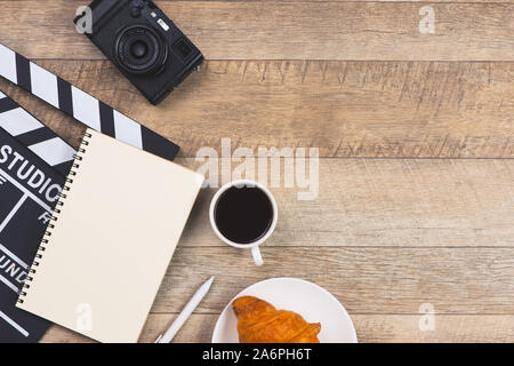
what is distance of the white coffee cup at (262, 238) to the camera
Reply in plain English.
Relative to the camera, the white coffee cup at (262, 238) sits at a depth of 29.7 inches.
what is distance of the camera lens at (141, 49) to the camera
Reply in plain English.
Relative to the camera, the camera lens at (141, 49) sits at a depth of 30.5 inches.
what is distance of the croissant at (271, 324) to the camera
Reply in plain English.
Relative to the camera, the croissant at (271, 324) sits at a depth of 29.9 inches.
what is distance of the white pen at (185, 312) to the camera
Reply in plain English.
Relative to the camera, the white pen at (185, 312) sits at a depth of 31.1 inches.
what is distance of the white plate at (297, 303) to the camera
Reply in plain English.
Relative to the camera, the white plate at (297, 303) sits at a depth of 30.8 inches.
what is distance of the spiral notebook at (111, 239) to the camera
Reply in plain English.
Relative to the camera, the spiral notebook at (111, 239) sits at a depth of 30.8 inches.
